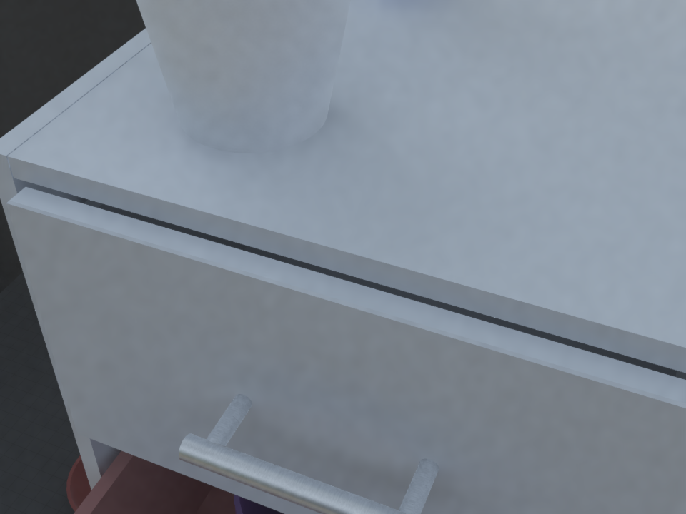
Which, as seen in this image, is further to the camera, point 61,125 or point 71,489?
point 71,489

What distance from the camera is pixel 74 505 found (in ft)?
2.468

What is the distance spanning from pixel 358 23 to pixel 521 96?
3.95 inches

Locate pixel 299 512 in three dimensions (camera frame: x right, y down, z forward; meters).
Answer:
(-0.020, 0.118, 0.404)

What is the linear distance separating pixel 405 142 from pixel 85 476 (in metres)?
0.563

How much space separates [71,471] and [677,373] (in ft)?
1.757

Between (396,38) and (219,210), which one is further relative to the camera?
(396,38)

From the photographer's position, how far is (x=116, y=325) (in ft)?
1.216

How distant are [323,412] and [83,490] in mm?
515

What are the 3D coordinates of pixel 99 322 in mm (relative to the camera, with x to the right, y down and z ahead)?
(-104, 28, 374)

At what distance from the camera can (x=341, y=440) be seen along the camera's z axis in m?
0.356

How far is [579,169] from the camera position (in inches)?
13.59

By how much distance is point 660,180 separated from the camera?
13.37 inches

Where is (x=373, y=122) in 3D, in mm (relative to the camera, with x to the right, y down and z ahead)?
(13, -57, 370)

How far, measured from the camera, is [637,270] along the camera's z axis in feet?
0.984

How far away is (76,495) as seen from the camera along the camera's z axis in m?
0.774

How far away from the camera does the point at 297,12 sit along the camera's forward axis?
308 mm

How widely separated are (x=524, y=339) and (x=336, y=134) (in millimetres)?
123

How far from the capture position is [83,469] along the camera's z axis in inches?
31.22

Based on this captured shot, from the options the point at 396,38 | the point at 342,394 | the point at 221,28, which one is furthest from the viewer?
the point at 396,38

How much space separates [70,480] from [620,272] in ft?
1.998

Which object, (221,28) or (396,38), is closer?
(221,28)

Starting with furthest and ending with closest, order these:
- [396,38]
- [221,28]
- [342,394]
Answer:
1. [396,38]
2. [342,394]
3. [221,28]
